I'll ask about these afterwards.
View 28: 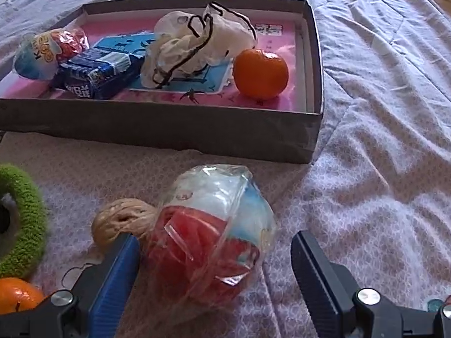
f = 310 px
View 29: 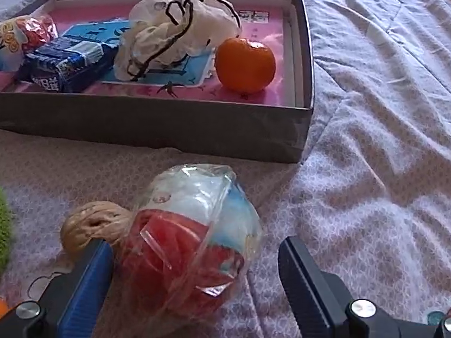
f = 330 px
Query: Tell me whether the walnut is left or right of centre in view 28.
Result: left
